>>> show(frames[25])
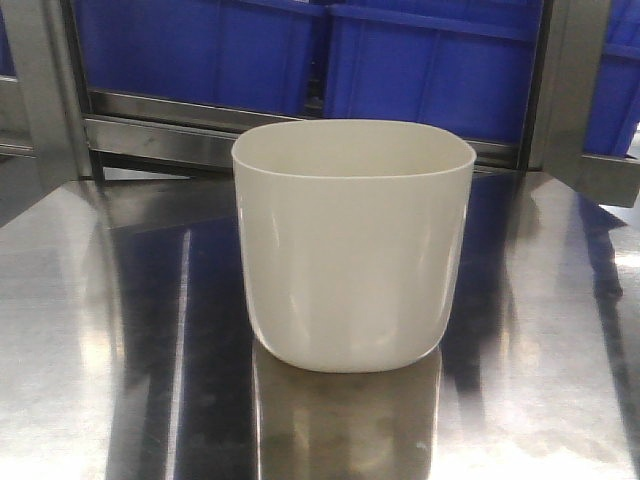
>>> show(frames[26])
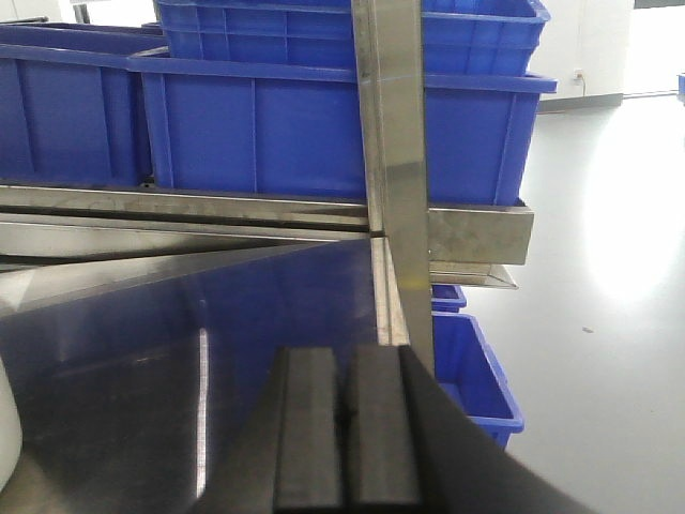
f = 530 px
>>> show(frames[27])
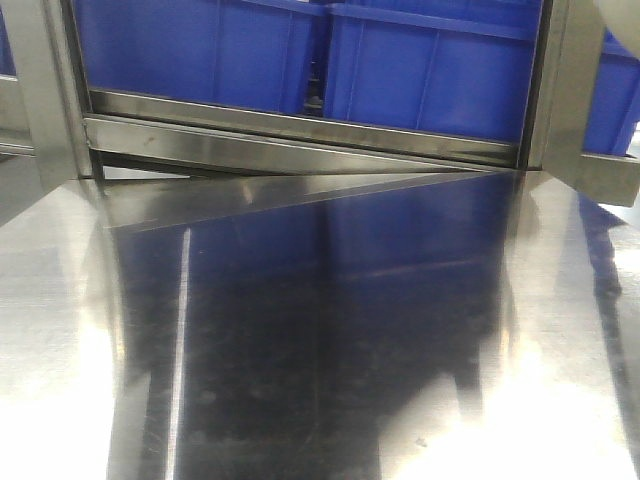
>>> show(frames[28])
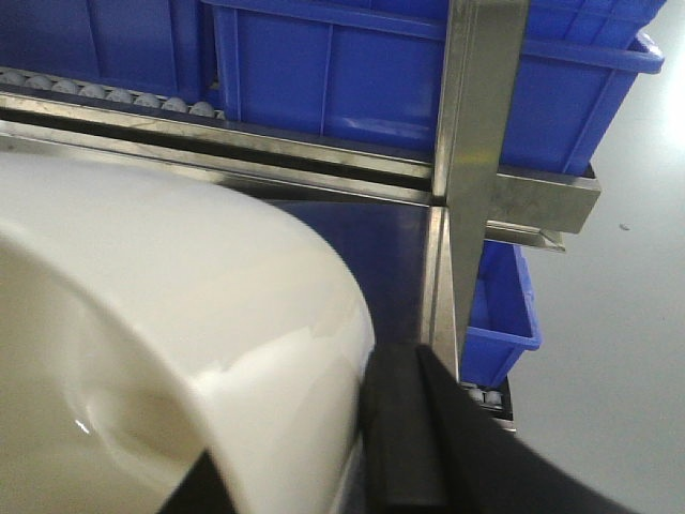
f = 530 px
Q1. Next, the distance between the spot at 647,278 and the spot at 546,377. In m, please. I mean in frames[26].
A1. 0.66 m

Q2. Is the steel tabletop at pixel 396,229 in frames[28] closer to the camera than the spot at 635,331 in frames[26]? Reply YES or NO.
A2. YES

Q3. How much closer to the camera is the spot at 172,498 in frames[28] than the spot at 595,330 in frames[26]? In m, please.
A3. 1.43 m

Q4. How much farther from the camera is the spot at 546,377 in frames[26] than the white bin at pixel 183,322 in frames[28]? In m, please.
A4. 1.26 m

